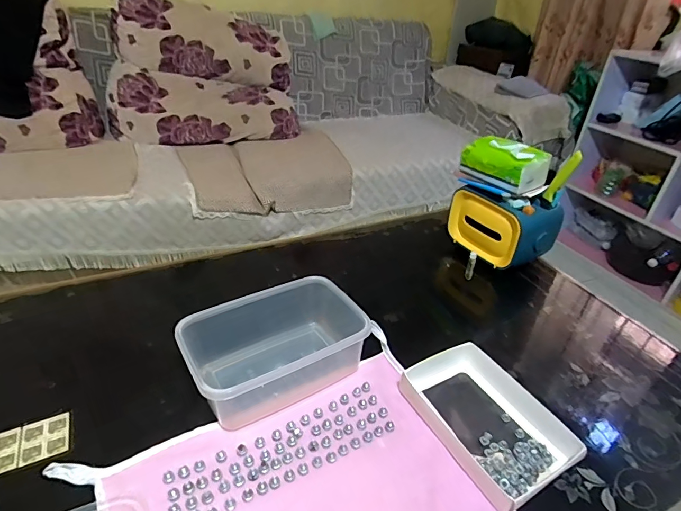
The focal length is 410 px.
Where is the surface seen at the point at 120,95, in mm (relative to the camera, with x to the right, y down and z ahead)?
(-812, -592, 1592)

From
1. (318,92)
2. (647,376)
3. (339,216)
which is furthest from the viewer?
(318,92)

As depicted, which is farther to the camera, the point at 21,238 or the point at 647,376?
the point at 21,238

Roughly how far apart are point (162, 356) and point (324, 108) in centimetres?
178.4

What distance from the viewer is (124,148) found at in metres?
1.507

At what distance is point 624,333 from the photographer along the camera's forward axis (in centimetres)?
70.0

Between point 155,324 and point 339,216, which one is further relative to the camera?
point 339,216

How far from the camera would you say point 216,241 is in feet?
4.384

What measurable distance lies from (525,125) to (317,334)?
5.895 feet

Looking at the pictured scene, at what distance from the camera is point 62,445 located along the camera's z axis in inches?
20.10

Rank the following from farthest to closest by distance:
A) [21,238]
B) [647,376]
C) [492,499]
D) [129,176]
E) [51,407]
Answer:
[129,176] → [21,238] → [647,376] → [51,407] → [492,499]

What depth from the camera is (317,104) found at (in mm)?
2142

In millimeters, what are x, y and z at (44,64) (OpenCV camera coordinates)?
(-988, -635, 1453)

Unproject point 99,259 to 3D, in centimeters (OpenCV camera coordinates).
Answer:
(-69.9, 1.3, 122.9)

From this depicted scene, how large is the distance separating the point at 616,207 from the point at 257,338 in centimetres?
208.9

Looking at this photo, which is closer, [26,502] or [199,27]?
[26,502]

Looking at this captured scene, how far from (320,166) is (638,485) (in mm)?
1251

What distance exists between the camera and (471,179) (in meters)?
0.836

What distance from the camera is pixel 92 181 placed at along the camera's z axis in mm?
1262

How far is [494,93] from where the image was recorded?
2077 mm

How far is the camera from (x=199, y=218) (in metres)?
1.269

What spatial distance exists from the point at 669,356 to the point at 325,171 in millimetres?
1098

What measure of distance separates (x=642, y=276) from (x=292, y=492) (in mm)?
2361
